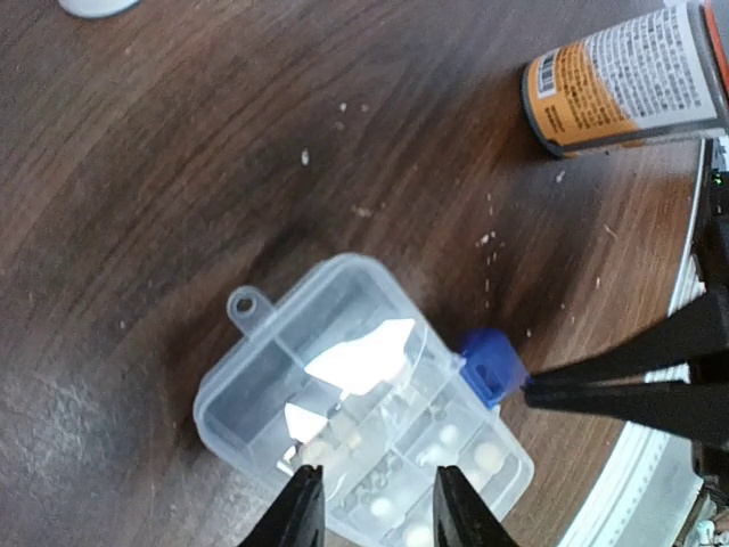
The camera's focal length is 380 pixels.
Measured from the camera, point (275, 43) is 10.1 centimetres away.
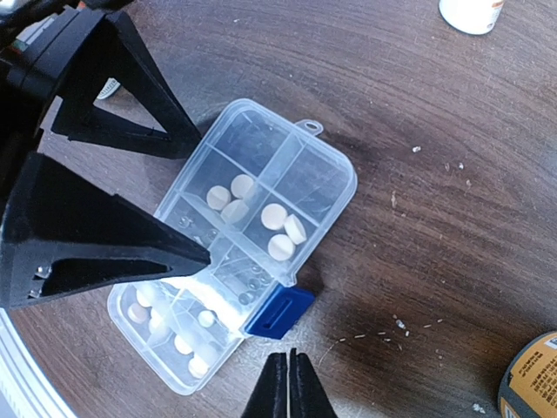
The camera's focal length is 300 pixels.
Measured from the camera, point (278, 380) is 7.3 centimetres away.
